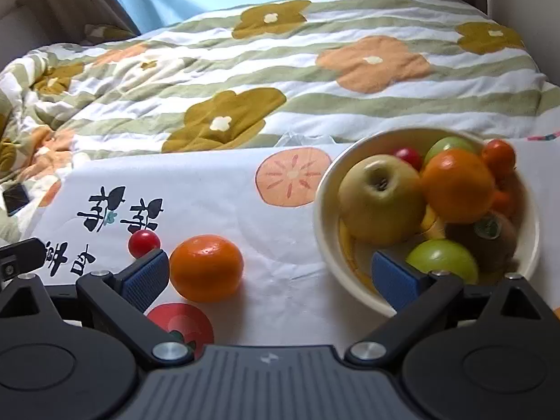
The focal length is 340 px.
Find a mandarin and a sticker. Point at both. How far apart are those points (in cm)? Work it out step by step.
Mandarin: pixel (206, 266), depth ~ 24.6 cm
Sticker: pixel (485, 235), depth ~ 20.7 cm
Difference in the image plane ~ 20.6 cm
Depth difference = 24.6 - 20.7 = 3.9 cm
Total distance = sqrt(difference in the image plane**2 + depth difference**2) = sqrt(20.6**2 + 3.9**2) = 21.0 cm
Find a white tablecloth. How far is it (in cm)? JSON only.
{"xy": [263, 238], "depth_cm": 30.2}
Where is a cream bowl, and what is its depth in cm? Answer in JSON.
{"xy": [326, 230], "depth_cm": 26.1}
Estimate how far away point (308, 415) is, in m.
0.04
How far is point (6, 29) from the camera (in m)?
1.11
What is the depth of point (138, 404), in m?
0.04
